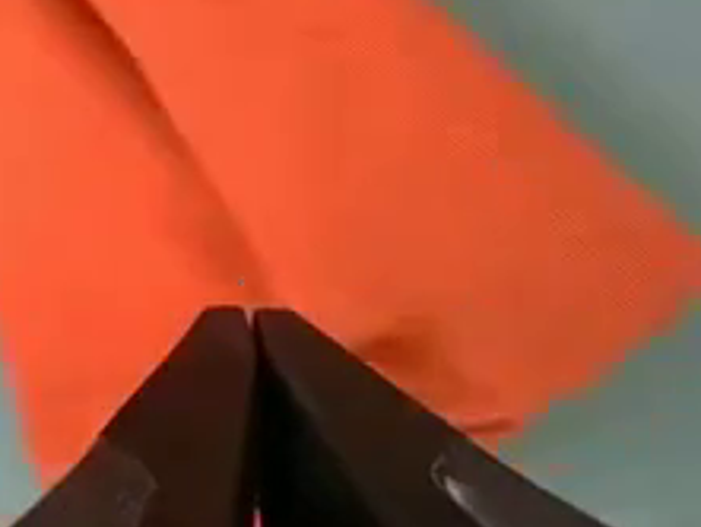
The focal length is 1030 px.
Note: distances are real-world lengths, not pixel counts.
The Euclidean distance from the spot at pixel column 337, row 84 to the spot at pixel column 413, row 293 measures 3.8 centimetres.
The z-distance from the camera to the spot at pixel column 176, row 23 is 18.7 centimetres.
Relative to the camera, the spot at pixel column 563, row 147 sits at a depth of 17.6 centimetres.
